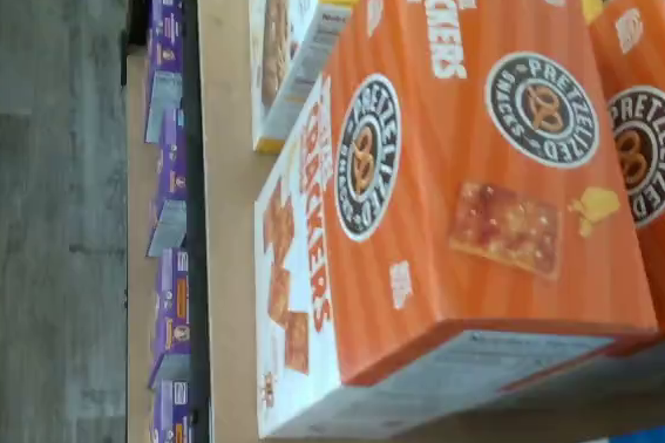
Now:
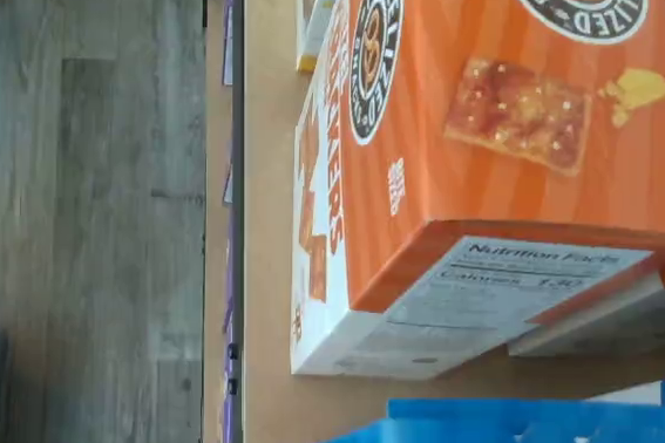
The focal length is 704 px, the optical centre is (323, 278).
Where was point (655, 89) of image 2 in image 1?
[610, 204]
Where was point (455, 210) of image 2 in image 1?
[462, 310]
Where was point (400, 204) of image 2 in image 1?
[406, 301]
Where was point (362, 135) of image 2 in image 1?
[355, 232]
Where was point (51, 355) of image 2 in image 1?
out of view
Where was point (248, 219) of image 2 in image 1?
[213, 290]
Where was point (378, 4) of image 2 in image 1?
[369, 123]
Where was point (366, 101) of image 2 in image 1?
[359, 203]
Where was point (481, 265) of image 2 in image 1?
[473, 350]
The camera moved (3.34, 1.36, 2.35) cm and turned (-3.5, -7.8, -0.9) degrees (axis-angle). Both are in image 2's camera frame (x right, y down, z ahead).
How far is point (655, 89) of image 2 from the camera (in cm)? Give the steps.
In image 1: (610, 204)
Lens distortion: small
Without the rotation = (610, 204) rotated by (3.5, 7.8, 0.9) degrees = (734, 159)
Shift in x = 734 - 655 = 79 px
Pixels from centre = 734 - 323 = 411 px
Depth = (focal length * move right - pixels from centre * move ahead) / shift = (704 * 3.34 - 411 * 2.35) / 79 = (2351.36 - 965.85) / 79 = 1385.51 / 79 = 17.5 cm
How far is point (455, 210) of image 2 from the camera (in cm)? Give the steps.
In image 1: (462, 310)
Lens distortion: small
Without the rotation = (462, 310) rotated by (3.5, 7.8, 0.9) degrees = (565, 270)
Shift in x = 565 - 455 = 110 px
Pixels from centre = 565 - 323 = 242 px
Depth = (focal length * move right - pixels from centre * move ahead) / shift = (704 * 3.34 - 242 * 2.35) / 110 = (2351.36 - 568.7) / 110 = 1782.66 / 110 = 16.2 cm
